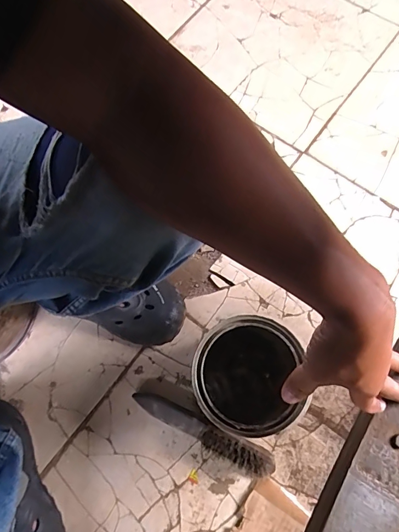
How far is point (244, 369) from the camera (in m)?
0.49
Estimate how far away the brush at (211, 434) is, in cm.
58.9
